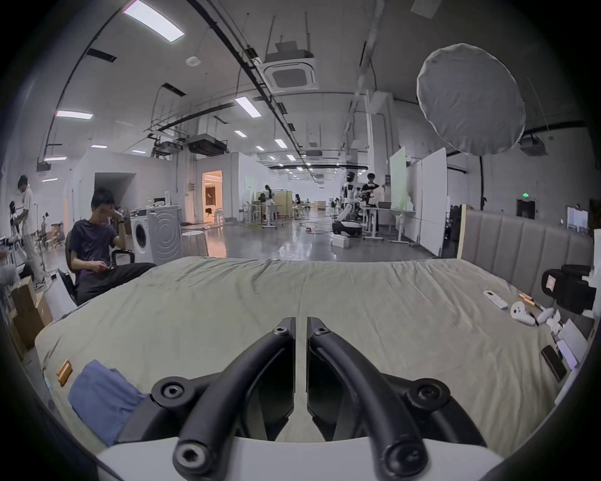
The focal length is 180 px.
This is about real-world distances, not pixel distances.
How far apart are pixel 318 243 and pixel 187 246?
240.4cm

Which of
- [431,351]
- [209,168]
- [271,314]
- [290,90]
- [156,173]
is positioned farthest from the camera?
[209,168]

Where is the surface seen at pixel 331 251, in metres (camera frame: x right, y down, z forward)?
(0.522, 0.178, 2.978)

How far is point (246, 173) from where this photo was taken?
6863mm

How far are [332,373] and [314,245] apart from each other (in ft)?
11.433

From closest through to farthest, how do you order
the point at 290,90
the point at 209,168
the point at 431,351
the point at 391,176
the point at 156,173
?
1. the point at 431,351
2. the point at 290,90
3. the point at 391,176
4. the point at 156,173
5. the point at 209,168

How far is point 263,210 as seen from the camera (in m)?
6.317

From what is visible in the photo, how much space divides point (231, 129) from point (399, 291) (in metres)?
8.270

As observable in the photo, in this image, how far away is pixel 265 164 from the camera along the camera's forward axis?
734.7 centimetres

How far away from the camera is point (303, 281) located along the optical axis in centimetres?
75.6

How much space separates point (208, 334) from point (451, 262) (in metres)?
1.318

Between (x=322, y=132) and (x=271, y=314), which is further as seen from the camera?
(x=322, y=132)

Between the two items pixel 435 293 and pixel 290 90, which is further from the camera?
pixel 290 90

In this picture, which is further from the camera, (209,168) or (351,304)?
(209,168)

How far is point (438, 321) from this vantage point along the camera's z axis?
1.349 feet

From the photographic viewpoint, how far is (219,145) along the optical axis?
19.476 feet

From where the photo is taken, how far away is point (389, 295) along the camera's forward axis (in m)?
0.606

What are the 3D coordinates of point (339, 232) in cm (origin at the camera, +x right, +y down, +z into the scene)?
(90.3, -20.0, 409.1)

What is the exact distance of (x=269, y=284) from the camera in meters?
0.720

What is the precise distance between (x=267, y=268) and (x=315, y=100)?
22.815 feet

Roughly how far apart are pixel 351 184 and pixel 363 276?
3.588 meters

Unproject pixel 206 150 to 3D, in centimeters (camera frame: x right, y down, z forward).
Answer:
(-369.4, -356.6, 576.0)

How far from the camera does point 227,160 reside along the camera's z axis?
6.412 metres
